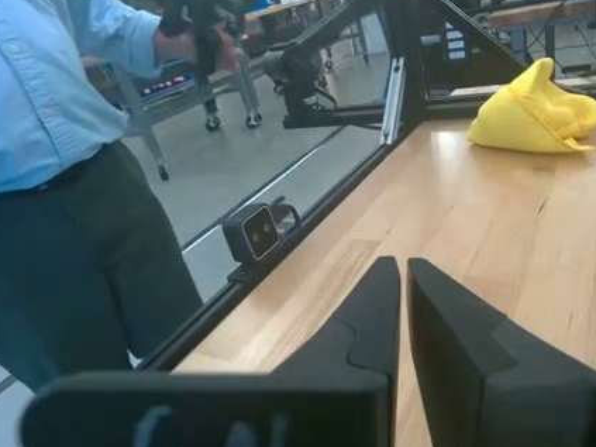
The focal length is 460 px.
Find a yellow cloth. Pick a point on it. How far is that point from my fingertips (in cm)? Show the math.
Where the fingertips would meet: at (398, 291), depth ≈ 10.9 cm
Yellow cloth: at (536, 117), depth ≈ 54.7 cm
Forward = object depth - fingertip depth = 54.7 - 10.9 = 43.8 cm
Right of the fingertips ≈ 20.9 cm
Down from the fingertips ≈ -13.4 cm
Straight-line distance = sqrt(forward^2 + right^2 + down^2) = sqrt(43.8^2 + 20.9^2 + (-13.4)^2) = 50.3 cm
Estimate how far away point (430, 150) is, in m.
0.66
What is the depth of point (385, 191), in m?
0.57
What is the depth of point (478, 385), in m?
0.07
